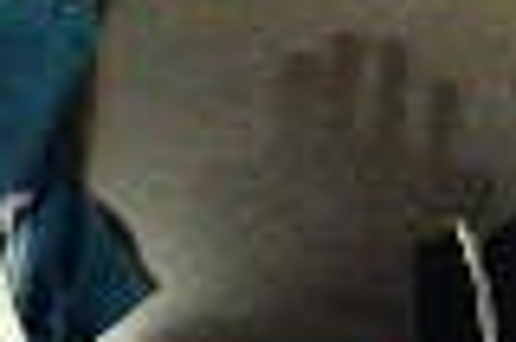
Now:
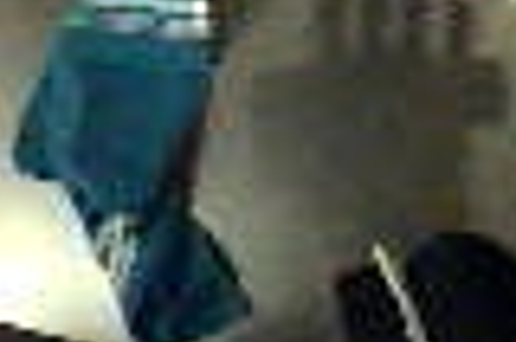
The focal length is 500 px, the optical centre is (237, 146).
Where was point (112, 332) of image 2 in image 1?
[10, 336]
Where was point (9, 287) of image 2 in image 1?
out of view
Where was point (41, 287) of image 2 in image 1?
out of view
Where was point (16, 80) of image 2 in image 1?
out of view
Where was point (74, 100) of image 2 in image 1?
out of view
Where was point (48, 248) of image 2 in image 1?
out of view
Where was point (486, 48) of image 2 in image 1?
out of view
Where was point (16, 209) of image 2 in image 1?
out of view
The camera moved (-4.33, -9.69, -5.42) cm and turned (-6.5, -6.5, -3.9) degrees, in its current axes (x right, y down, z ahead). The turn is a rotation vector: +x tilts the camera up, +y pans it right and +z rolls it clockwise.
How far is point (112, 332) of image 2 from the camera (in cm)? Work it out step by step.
Same point in image 1: (10, 336)
Lens distortion: too large to triangulate
Depth ≈ 61.8 cm
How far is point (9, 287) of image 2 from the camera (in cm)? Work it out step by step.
Same point in image 1: out of view, so can't triangulate
Depth ≈ 76.6 cm
